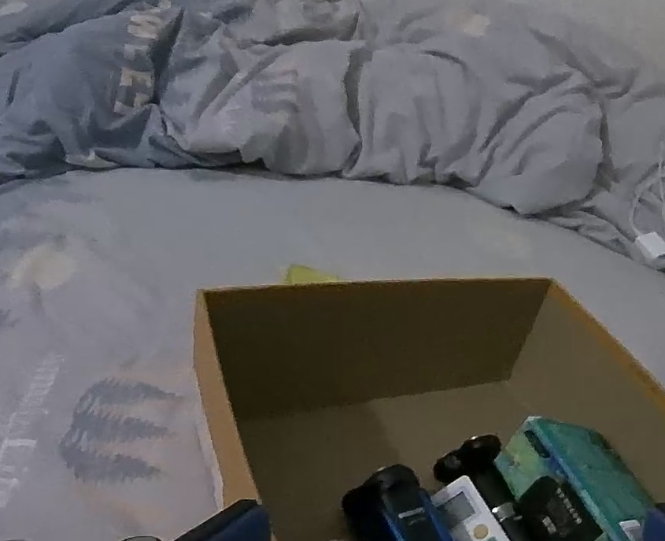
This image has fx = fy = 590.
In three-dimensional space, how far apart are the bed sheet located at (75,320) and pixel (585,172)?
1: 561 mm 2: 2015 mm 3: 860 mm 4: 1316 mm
3: 860 mm
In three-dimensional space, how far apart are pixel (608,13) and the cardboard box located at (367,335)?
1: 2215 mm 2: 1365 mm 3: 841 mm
2: 1365 mm
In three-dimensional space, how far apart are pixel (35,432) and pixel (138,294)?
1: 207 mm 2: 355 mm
1: 207 mm
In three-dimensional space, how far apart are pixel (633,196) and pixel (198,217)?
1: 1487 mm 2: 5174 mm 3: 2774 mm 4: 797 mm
4: 797 mm
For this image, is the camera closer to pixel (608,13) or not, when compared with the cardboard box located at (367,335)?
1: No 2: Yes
1: No
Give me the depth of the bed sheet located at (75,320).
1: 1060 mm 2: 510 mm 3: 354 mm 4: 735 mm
2: 510 mm
